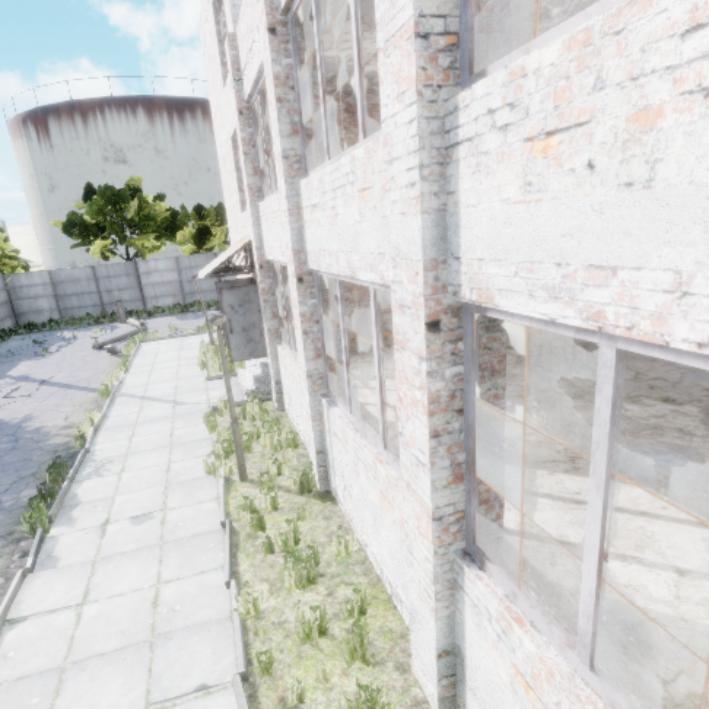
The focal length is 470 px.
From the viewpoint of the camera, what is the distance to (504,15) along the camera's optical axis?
124 inches

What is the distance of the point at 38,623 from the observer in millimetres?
5900

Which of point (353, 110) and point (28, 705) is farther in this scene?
point (353, 110)

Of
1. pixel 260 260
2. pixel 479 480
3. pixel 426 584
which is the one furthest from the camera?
pixel 260 260

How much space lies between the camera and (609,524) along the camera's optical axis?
2585mm

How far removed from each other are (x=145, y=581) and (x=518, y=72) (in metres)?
7.40

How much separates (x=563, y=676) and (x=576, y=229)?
2661 millimetres

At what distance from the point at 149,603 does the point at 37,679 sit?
1406 millimetres

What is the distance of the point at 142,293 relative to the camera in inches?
1353

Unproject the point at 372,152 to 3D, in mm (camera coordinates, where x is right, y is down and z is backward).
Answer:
(153, -1854, -4379)

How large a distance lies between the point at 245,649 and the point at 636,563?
4.38 metres

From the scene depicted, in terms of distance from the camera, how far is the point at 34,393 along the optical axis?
638 inches

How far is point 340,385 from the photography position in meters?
8.28

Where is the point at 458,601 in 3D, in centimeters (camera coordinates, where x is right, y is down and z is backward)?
(91, 220, -412)

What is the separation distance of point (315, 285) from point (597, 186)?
583cm

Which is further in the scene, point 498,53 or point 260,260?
point 260,260

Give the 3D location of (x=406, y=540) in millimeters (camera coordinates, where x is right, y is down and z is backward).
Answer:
(496, 1835, -4567)

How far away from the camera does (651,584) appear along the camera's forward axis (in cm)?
449

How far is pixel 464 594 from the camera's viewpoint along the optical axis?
3.99 metres

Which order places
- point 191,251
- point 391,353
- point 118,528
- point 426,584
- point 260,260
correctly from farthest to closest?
point 191,251, point 391,353, point 260,260, point 118,528, point 426,584

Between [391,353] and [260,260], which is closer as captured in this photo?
[260,260]

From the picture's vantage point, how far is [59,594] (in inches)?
250

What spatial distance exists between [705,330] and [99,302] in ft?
124
